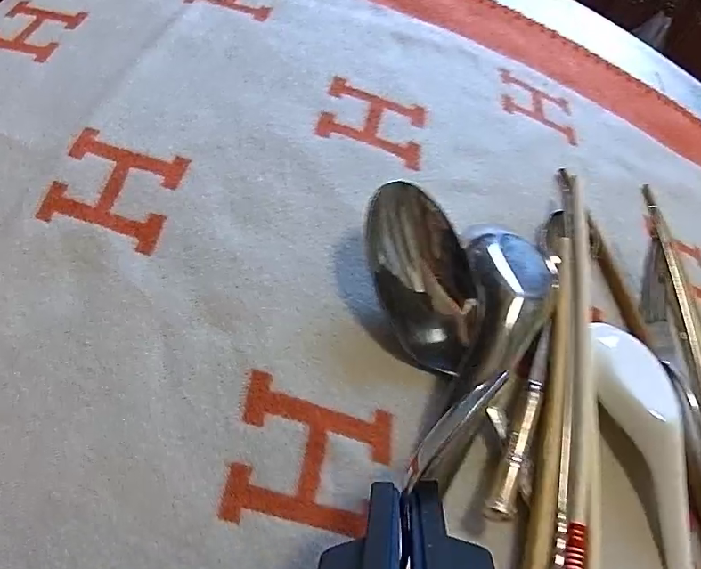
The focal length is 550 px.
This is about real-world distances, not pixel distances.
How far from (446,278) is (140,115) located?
134 millimetres

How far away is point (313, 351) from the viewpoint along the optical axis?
0.553 ft

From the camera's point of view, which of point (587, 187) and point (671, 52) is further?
point (671, 52)

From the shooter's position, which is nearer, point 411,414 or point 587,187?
point 411,414

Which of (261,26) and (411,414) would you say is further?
(261,26)

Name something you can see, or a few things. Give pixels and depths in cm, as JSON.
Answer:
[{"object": "orange-lettered cloth", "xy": [84, 293], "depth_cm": 15.6}, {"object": "white ceramic spoon", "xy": [640, 418], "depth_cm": 17.5}]

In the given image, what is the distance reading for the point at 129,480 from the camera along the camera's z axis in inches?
5.22

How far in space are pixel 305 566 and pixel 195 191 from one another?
0.422 ft

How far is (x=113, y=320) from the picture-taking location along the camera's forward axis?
155 millimetres

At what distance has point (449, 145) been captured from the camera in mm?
239

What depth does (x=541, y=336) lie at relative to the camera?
18.5 cm

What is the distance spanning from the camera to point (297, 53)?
0.804 feet

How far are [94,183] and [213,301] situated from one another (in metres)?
0.064

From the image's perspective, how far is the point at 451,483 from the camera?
15.3cm

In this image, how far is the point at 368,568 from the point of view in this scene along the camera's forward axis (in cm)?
8.6

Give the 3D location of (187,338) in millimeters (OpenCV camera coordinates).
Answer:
(-49, 15, 159)

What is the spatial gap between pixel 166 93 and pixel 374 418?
154 millimetres

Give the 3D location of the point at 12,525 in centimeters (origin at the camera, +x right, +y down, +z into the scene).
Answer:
(-9.2, 6.0, 11.6)
